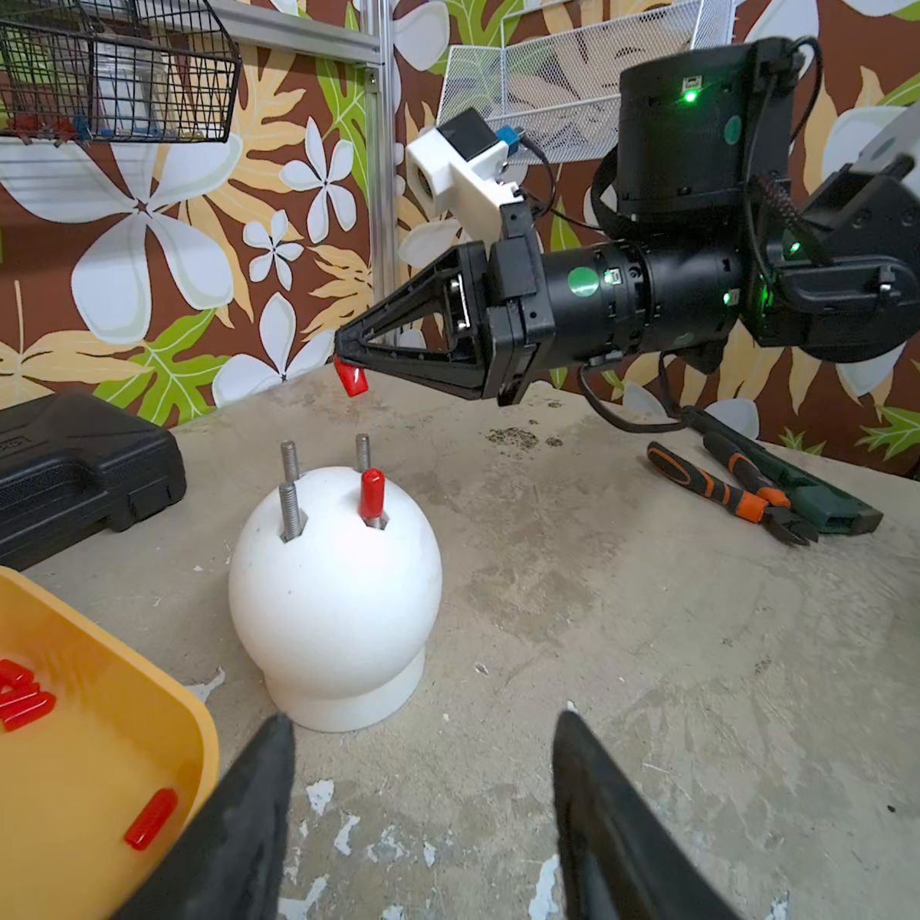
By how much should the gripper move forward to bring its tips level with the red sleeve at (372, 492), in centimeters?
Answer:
15.7 cm
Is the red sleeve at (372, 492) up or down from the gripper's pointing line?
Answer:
down
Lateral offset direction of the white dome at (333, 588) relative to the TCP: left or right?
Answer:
left
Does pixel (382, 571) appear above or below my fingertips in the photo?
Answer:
above
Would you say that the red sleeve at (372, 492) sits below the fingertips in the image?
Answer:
no
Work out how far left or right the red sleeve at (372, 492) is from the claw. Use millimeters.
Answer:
left 27 mm
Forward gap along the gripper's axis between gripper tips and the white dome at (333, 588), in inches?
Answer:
5.3 in
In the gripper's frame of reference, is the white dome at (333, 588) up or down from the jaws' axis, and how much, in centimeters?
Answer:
down 8.1 cm
